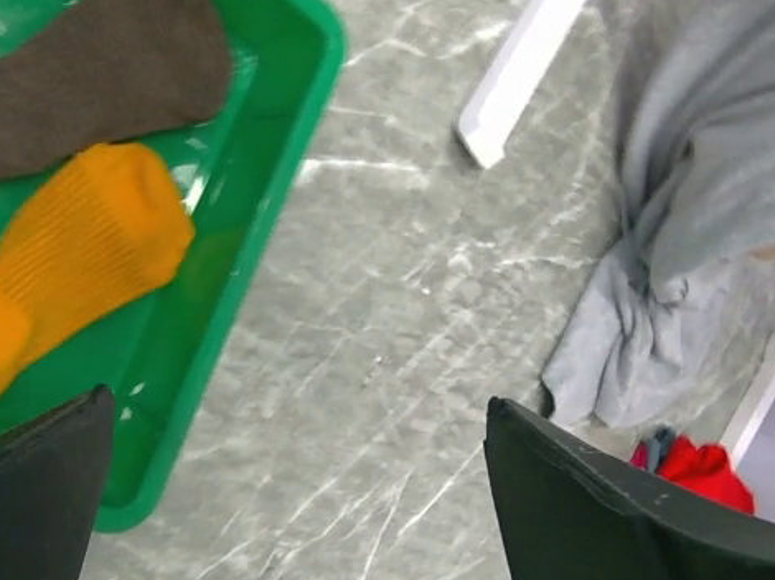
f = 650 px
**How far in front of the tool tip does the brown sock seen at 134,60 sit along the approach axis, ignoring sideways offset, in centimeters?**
18.6 cm

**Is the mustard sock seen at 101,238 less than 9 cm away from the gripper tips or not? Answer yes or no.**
no

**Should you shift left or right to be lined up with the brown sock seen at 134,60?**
left

